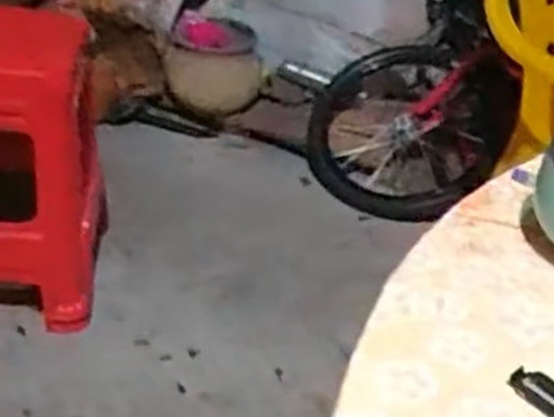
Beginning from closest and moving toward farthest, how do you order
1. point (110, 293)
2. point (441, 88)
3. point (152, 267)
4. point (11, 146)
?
point (11, 146), point (110, 293), point (152, 267), point (441, 88)

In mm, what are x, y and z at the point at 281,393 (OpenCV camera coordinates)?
(7, 335, 1629)

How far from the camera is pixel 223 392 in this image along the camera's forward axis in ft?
5.287

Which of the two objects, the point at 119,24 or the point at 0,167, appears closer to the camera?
the point at 0,167

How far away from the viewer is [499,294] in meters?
0.570

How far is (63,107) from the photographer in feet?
4.862

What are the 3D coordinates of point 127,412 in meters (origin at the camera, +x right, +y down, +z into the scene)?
(-0.253, 0.343, 1.513)

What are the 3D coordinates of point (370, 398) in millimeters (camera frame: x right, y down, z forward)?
(51, 103, 485)

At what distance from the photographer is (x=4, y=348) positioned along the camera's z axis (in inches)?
62.23

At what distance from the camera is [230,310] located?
1743mm

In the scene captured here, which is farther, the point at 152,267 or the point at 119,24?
the point at 119,24

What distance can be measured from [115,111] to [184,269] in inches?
25.77

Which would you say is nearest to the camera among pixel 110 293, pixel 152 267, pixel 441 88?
pixel 110 293

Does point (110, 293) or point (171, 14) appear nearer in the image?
point (110, 293)

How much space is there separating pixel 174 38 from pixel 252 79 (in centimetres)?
23.3

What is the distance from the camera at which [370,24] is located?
2.304 meters

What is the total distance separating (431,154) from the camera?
2.251 m

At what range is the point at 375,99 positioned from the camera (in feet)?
7.518

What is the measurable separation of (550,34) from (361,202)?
2.321 feet

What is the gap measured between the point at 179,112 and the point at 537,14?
101.2 centimetres

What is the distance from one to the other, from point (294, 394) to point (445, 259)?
3.555 feet

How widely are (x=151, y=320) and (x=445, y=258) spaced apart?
1.145m

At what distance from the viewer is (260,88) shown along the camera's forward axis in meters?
2.315
